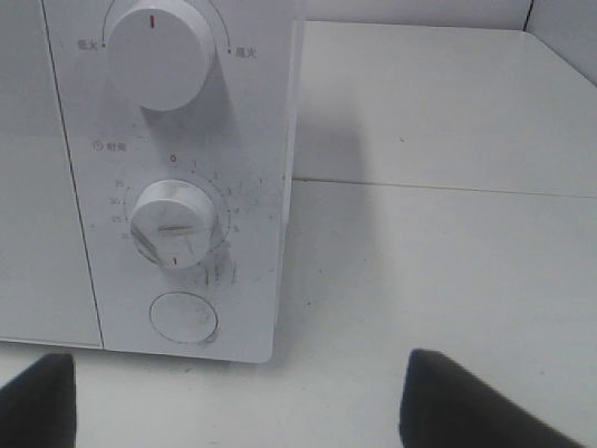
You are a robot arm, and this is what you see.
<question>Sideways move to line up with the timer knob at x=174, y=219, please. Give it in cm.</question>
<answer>left: 2.5 centimetres</answer>
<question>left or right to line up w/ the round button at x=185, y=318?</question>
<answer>left</answer>
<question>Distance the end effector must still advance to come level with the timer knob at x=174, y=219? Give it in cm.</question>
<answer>about 12.1 centimetres</answer>
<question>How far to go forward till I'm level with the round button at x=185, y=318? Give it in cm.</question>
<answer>about 15.4 centimetres</answer>
